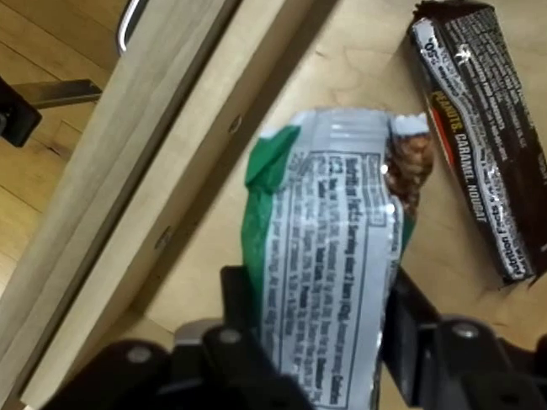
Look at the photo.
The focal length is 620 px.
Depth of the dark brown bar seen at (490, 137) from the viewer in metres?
0.242 m
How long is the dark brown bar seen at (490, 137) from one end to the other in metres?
0.120 m
